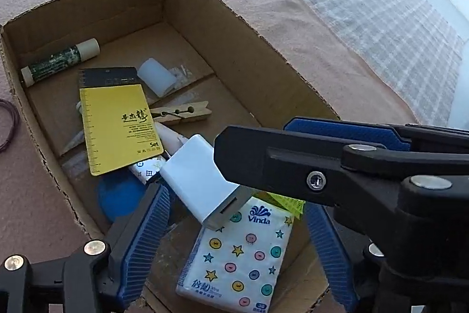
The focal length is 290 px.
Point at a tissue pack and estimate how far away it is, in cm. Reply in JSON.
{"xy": [236, 260], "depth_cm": 15.4}
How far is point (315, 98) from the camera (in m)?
0.209
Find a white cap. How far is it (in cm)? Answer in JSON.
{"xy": [158, 76], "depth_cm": 22.4}
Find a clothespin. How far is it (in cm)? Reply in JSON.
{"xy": [184, 115], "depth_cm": 22.0}
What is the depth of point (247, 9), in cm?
34.3
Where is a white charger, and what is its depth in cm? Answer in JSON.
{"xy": [200, 181], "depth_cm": 15.9}
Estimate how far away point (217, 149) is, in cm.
9.6
